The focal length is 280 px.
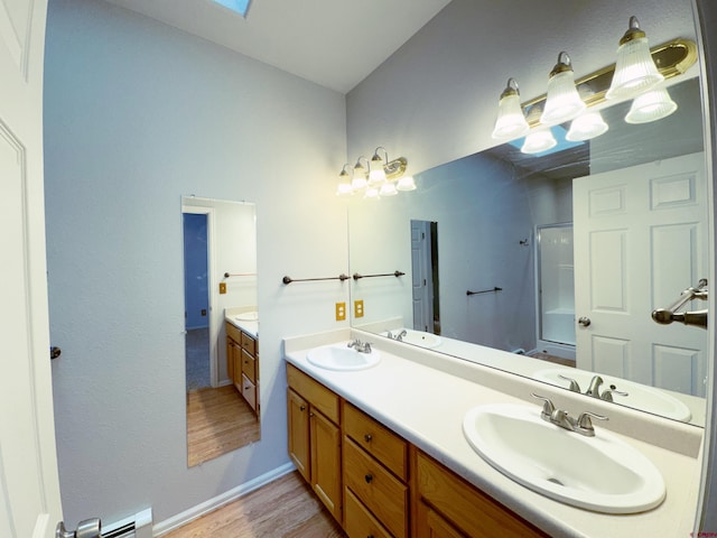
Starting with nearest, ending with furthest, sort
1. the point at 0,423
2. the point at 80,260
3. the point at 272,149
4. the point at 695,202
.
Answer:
the point at 0,423, the point at 695,202, the point at 80,260, the point at 272,149

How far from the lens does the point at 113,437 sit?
134 cm

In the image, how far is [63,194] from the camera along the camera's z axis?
4.03 ft

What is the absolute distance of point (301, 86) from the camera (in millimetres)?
1902

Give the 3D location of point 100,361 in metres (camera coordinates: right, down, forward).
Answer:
(-1.19, 0.43, 1.31)

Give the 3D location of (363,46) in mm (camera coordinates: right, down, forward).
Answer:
(29, -1299, 1660)

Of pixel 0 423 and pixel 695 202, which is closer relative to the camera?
pixel 0 423

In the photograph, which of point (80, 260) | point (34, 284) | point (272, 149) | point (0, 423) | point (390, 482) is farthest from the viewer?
point (272, 149)

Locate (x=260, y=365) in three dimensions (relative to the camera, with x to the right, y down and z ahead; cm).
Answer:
(-60, 60, 175)

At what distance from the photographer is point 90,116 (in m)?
1.28

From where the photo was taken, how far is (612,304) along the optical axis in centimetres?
98

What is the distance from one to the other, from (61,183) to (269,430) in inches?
65.4

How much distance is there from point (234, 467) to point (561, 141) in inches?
89.9

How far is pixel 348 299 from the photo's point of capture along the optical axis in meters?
2.12

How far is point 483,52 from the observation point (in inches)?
50.8

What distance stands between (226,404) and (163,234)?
1.02 meters

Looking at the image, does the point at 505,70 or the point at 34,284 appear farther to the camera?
the point at 505,70

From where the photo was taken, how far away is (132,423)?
1380mm

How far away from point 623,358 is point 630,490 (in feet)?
1.32

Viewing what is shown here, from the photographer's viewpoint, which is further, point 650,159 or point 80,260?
point 80,260

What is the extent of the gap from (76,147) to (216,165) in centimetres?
57

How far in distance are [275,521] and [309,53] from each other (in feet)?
8.59

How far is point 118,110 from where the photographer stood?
4.41 ft
